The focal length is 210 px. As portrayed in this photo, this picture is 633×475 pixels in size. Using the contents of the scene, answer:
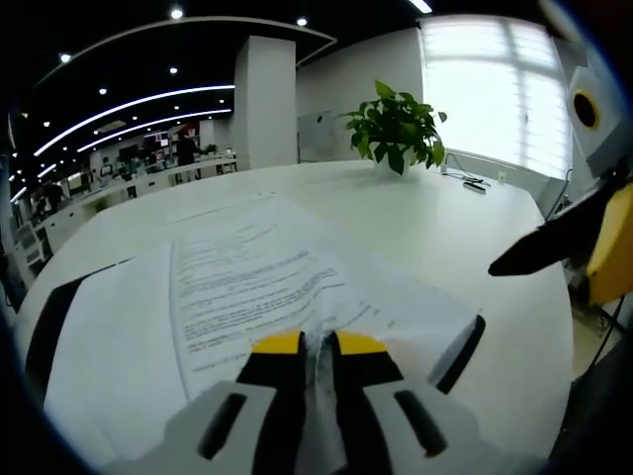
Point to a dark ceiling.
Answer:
[110, 59]

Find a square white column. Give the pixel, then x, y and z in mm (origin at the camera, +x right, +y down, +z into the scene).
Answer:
(265,104), at (-696, -1738, 2257)

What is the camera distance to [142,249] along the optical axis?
234 mm

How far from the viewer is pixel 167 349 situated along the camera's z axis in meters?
0.095

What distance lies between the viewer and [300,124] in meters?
3.271

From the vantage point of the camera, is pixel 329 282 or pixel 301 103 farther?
pixel 301 103

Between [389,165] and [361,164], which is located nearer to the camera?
[389,165]

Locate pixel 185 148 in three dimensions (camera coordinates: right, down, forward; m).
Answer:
(-2.738, -1.816, 3.351)

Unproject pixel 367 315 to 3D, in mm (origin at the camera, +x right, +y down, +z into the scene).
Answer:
(33, 52, 130)

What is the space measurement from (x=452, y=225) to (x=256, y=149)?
2.631 m

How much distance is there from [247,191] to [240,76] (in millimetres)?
2834

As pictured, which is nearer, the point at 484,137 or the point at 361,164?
the point at 361,164

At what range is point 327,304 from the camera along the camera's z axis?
142 millimetres

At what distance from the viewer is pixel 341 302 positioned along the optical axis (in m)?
0.143

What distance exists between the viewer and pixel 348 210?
358 mm

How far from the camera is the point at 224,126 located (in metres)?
5.555

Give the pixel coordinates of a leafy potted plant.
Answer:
(396, 123)

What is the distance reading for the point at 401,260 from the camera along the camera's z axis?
21.0 cm

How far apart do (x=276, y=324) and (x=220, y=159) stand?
105.58 inches

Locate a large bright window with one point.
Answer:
(485, 89)

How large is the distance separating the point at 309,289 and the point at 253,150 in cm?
267.9
